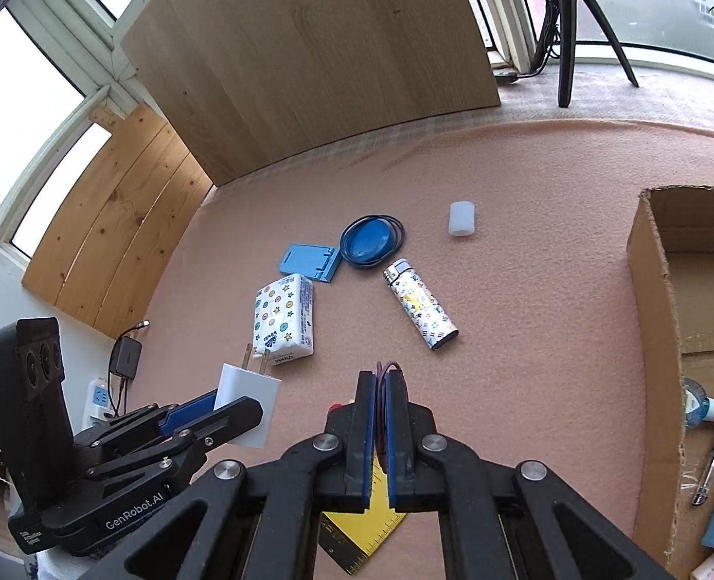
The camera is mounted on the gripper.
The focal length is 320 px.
**Question:** Is the separation between the surface at (601, 437) and the camera under 0.069 metres?
**Answer:** no

**Question:** Is the separation between the surface at (306, 414) and the camera under 0.16 metres?
**Answer:** no

**Question:** Is the separation between the surface at (171, 297) and the camera under 0.3 metres?
**Answer:** no

**Question:** Is the separation between the surface at (515, 176) and the camera under 0.1 metres?
**Answer:** no

**Question:** Is the separation between the surface at (390, 286) and the camera under 0.2 metres?
**Answer:** no

**Question:** Is the separation between the surface at (314, 55) and the camera under 0.8 metres?
**Answer:** yes

